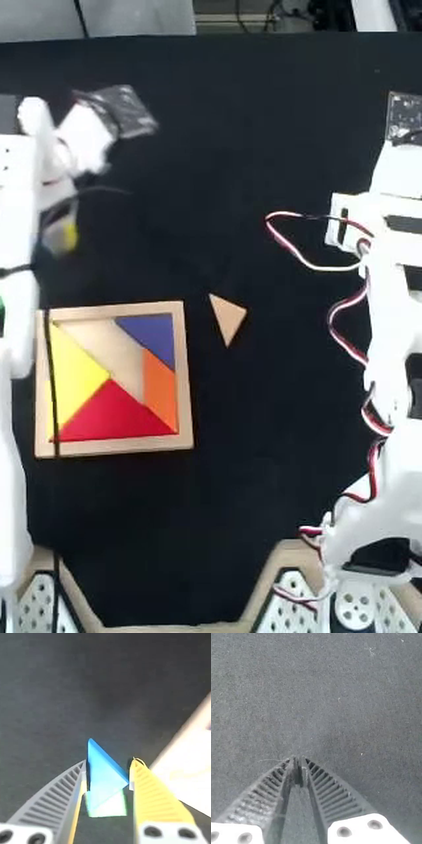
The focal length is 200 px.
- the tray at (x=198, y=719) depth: 15.3 centimeters
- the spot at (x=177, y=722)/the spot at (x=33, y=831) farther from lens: the spot at (x=177, y=722)
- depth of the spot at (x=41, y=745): 17.6 centimeters
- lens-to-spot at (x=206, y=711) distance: 15.1 centimeters
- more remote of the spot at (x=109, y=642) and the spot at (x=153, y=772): the spot at (x=153, y=772)
